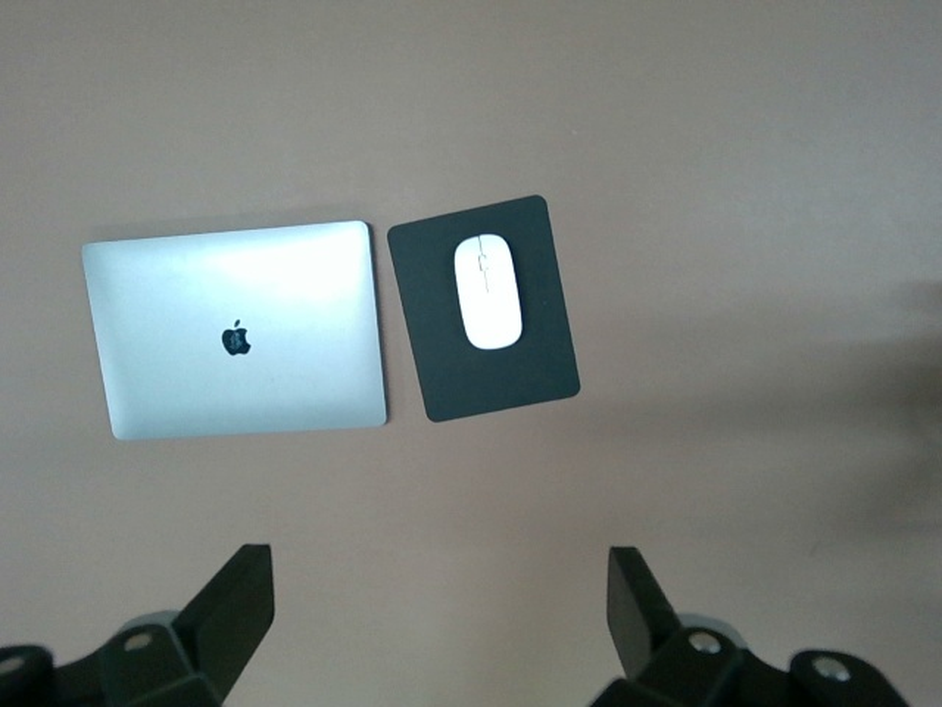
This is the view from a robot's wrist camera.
Which way would a fan aimed from the mouse at the laptop push the air, right or left as seen by the camera?
Options: left | right
=> left
Which direction would be a mistaken instruction for sliding from the mouse over to the laptop in this image, left or right?
Options: left | right
=> right
From a fixed spot the same distance from both, which of the laptop or the mouse would need more zoom to fill the frame?
Options: the mouse | the laptop
=> the mouse
At the same range, which of the mouse or the laptop would return fewer points to a depth camera?
Options: the laptop | the mouse
=> the mouse
